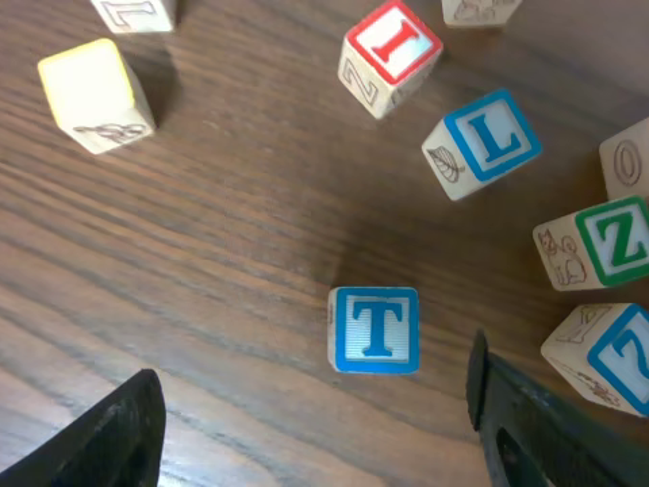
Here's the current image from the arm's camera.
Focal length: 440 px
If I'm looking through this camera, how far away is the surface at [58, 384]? Looks like 17.4 centimetres.
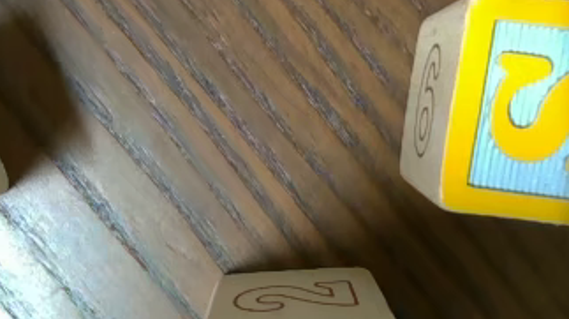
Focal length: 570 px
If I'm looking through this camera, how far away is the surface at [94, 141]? Looks like 10.8 centimetres.
